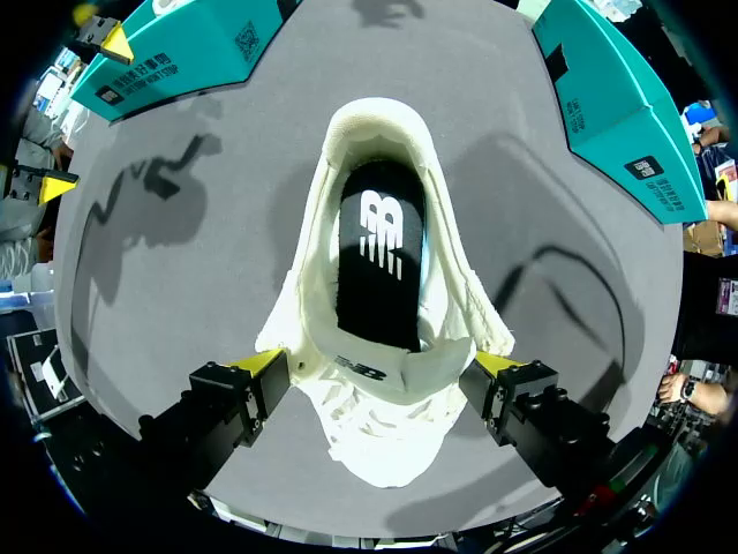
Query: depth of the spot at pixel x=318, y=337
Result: approx. 11.7 centimetres
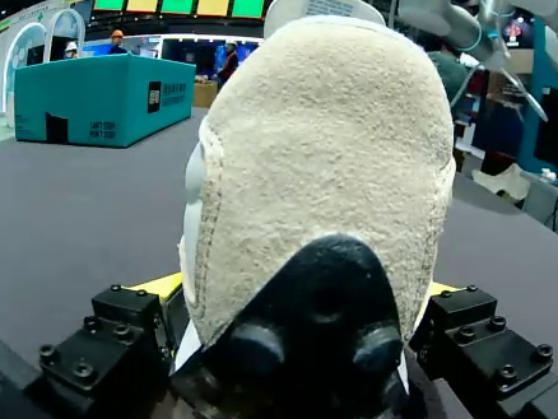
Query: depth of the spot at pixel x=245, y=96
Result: approx. 5.9 centimetres
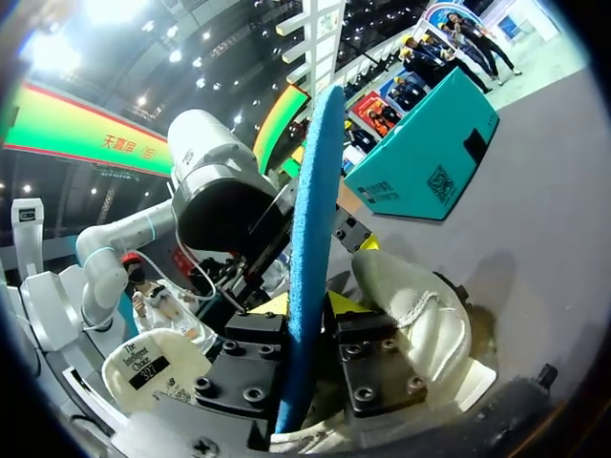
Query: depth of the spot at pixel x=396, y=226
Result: approx. 38.9 centimetres
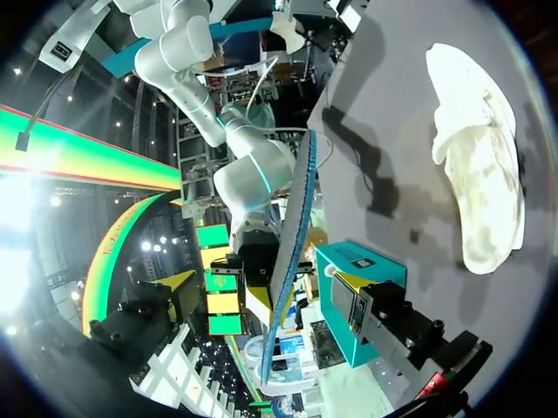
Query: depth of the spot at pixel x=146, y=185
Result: approx. 412.7 centimetres
